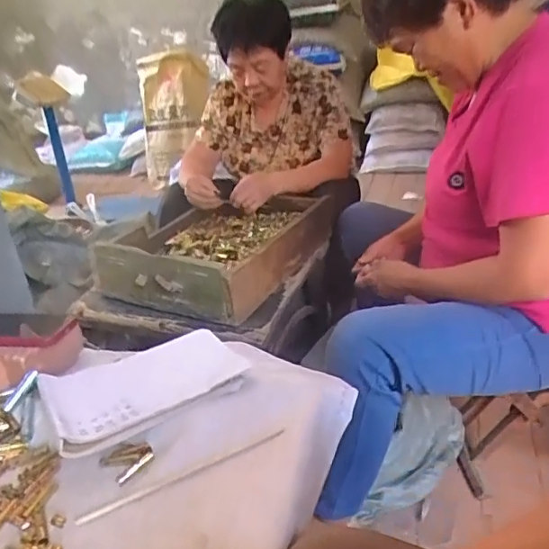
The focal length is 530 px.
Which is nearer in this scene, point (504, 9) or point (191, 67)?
point (504, 9)

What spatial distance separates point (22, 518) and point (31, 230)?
1.03 m

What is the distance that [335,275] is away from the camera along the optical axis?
4.261 ft

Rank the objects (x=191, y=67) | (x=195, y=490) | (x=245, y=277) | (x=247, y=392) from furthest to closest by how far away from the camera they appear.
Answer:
(x=191, y=67) → (x=245, y=277) → (x=247, y=392) → (x=195, y=490)

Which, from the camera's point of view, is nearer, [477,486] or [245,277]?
[245,277]

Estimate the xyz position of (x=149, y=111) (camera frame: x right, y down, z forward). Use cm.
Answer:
(-61.6, -80.7, 264.2)

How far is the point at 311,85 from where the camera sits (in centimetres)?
141.3

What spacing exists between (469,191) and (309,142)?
68.0cm

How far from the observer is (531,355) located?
0.87 meters

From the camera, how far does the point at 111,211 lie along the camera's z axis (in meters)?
2.40

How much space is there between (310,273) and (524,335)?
1.725 feet

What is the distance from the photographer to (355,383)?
79.6cm

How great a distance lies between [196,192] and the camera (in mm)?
1270

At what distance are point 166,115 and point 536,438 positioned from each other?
2.21 metres

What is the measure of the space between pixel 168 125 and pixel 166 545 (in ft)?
8.25

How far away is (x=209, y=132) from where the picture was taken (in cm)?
147.4

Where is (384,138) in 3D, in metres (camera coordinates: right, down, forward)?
(0.568, -0.702, 2.754)

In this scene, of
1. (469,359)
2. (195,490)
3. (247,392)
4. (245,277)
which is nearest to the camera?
(195,490)

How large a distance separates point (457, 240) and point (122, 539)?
71.7cm

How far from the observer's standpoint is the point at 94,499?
0.48m

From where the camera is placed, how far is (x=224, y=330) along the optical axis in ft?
3.18

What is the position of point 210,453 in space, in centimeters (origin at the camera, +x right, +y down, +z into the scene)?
(-6.1, 17.0, 50.9)
